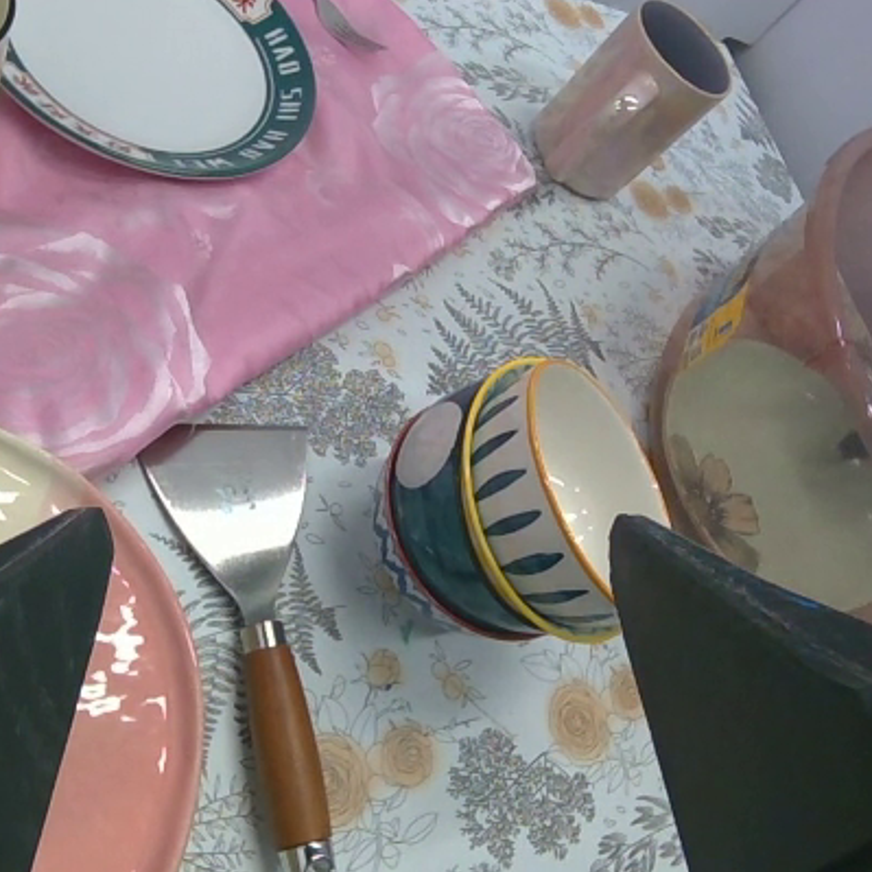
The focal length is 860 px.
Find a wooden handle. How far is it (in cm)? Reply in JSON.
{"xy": [283, 733], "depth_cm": 34.0}
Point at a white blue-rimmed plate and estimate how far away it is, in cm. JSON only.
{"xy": [156, 55], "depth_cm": 47.8}
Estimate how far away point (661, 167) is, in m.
0.72
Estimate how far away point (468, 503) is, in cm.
32.9
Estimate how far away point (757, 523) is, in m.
0.49
